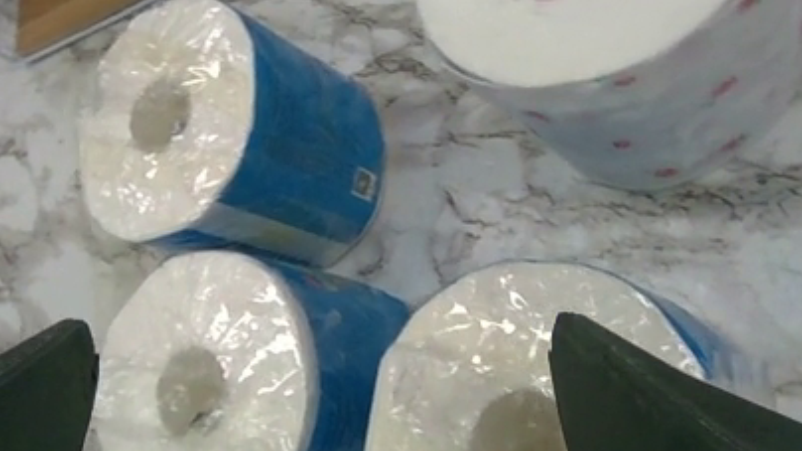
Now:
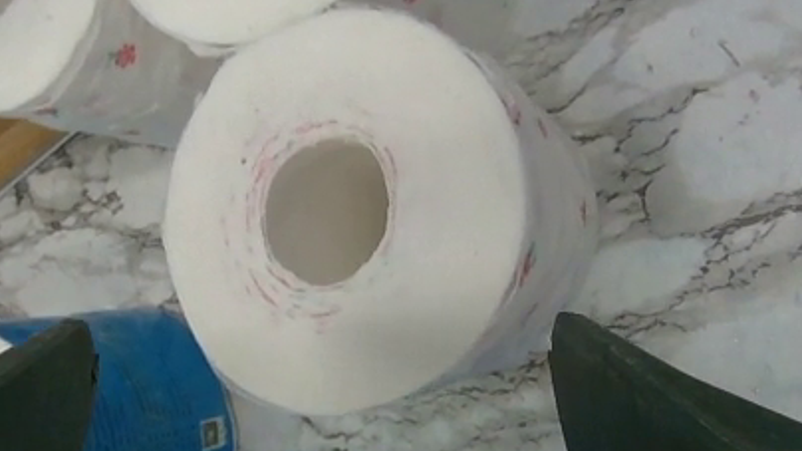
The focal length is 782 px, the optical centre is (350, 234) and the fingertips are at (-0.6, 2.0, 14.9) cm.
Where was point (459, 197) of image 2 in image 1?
out of view
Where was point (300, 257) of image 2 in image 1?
out of view
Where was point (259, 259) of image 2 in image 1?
out of view
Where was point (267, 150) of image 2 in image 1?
out of view
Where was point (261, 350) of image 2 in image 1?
[477, 25]
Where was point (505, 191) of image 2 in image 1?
out of view
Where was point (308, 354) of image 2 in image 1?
[521, 31]
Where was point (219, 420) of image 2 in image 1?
[372, 177]
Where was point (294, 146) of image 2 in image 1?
out of view
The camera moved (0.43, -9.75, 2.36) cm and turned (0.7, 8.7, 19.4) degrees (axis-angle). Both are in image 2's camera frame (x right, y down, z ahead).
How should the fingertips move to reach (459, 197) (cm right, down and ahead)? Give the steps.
Match in image 1: out of view, so can't triangulate
Depth by eye ≈ 19.4 cm
Right of the camera = (x − centre x) × depth ÷ focal length = (459 − 350) × 19.4 ÷ 782 = 2.7 cm
Down from the camera = (y − centre y) × depth ÷ focal length = (197 − 234) × 19.4 ÷ 782 = -0.9 cm
From the fingertips = (right, down, depth) − fingertips = (2.7, -0.9, 19.4) − (-0.6, 2.0, 14.9) = (3.3, -2.9, 4.5) cm
Between the fingers? no
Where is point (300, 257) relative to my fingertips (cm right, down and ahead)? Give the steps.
Match in image 1: out of view, so can't triangulate
Depth by eye ≈ 21.6 cm
Right of the camera = (x − centre x) × depth ÷ focal length = (300 − 350) × 21.6 ÷ 782 = -1.4 cm
Down from the camera = (y − centre y) × depth ÷ focal length = (257 − 234) × 21.6 ÷ 782 = 0.6 cm
From the fingertips = (right, down, depth) − fingertips = (-1.4, 0.6, 21.6) − (-0.6, 2.0, 14.9) = (-0.8, -1.4, 6.7) cm
Between the fingers? no
